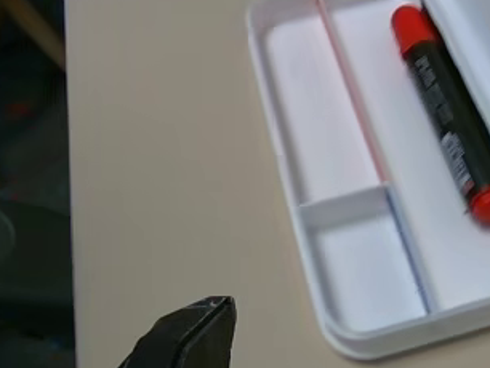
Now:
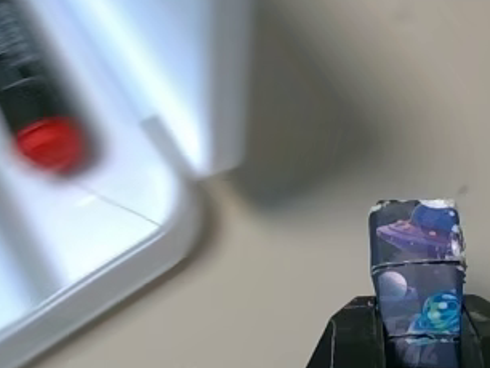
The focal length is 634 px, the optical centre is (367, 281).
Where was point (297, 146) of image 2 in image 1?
out of view
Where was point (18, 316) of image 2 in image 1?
[412, 317]
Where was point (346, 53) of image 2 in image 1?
out of view
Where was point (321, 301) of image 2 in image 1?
out of view
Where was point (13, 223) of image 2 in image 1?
[418, 254]
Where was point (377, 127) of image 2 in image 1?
out of view
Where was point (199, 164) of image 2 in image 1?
out of view
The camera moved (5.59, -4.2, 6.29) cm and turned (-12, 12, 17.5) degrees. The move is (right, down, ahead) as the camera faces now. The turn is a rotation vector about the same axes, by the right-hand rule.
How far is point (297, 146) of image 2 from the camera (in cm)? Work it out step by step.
In image 1: out of view, so can't triangulate
Estimated depth ≈ 18.8 cm
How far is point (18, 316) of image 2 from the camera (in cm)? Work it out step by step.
In image 1: (412, 317)
Lens distortion: small
Corrected for the turn = (412, 317) rotated by (12, -12, -17.5) degrees = (268, 190)
Shift in x = 268 − 18 = 250 px
Pixels from centre = 268 − 367 = -99 px
Depth = (focal length × move right − pixels from centre × move ahead) ÷ shift = (634 × 5.59 − (-99) × 6.29) ÷ 250 = (3544.06 − (-622.71)) ÷ 250 = 4166.77 ÷ 250 = 16.7 cm
